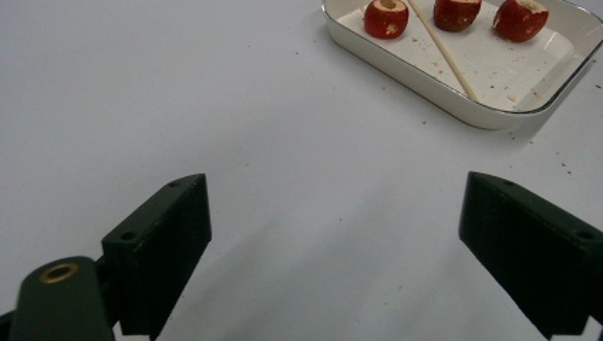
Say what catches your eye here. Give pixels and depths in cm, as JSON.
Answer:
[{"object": "thin wooden stick", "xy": [443, 49], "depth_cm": 20.5}]

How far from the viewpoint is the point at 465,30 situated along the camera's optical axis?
0.724 feet

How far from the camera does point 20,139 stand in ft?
0.500

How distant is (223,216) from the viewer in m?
0.133

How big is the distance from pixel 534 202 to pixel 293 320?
3.28 inches

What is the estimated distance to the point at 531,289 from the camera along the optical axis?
2.73 inches

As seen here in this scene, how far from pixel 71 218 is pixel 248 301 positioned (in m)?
0.084

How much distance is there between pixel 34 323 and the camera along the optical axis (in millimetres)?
46

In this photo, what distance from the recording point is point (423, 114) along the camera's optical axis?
0.570 ft

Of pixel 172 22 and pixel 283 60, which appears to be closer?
pixel 283 60

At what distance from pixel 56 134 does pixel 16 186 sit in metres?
0.032

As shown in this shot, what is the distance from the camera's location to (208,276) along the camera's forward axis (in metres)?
0.118

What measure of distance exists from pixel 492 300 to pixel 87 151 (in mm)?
190

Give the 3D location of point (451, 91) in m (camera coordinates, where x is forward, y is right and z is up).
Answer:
(0.158, 0.077, 0.041)

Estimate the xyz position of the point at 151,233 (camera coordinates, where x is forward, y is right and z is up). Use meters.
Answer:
(0.064, -0.031, -0.013)

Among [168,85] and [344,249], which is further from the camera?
[168,85]

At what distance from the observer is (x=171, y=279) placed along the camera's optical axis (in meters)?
0.072

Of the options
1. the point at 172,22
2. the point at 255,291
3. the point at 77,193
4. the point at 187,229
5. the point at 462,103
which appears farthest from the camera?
the point at 172,22
